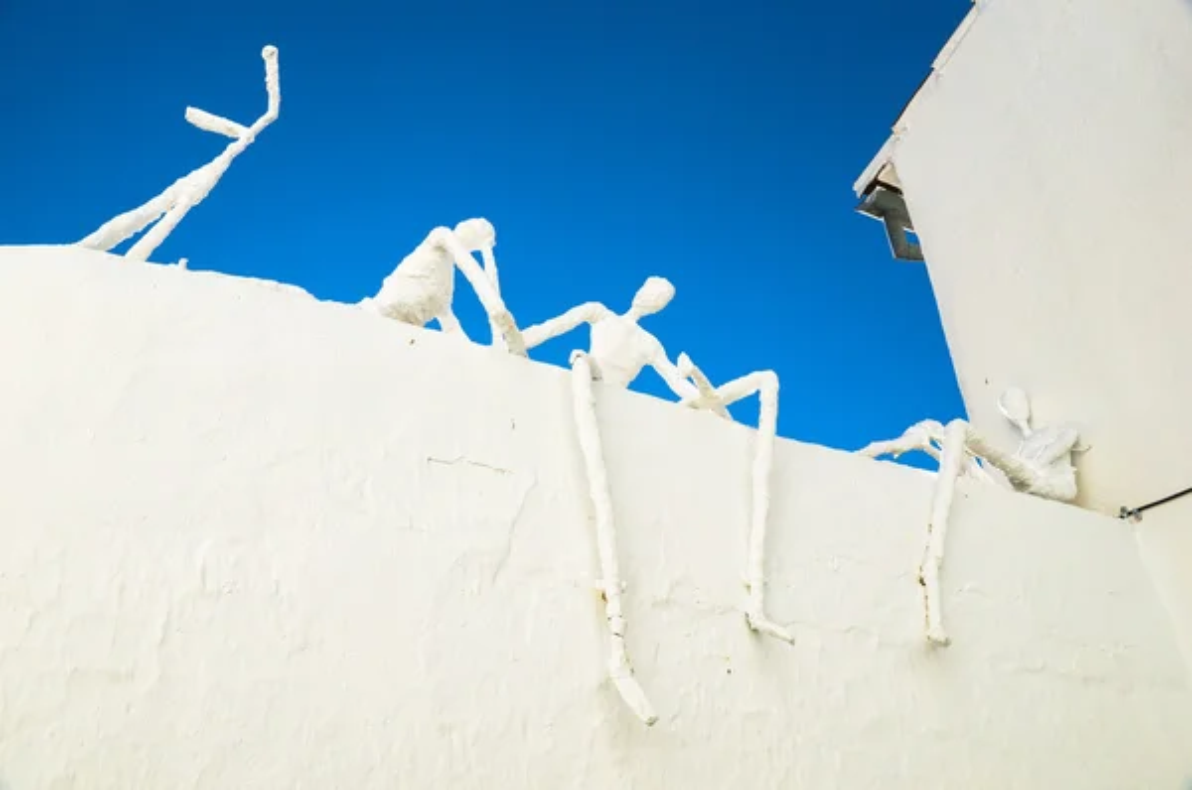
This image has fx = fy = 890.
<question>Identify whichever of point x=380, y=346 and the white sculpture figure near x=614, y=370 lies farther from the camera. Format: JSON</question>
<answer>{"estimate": "white sculpture figure near x=614, y=370"}</answer>
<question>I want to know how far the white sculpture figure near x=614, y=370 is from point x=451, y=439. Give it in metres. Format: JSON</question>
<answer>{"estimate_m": 0.75}</answer>
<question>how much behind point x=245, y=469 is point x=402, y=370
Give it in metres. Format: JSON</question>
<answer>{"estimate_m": 0.27}</answer>
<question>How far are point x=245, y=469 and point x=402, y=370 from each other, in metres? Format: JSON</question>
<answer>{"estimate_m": 0.43}</answer>
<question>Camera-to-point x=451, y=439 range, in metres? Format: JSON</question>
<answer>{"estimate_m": 2.06}</answer>
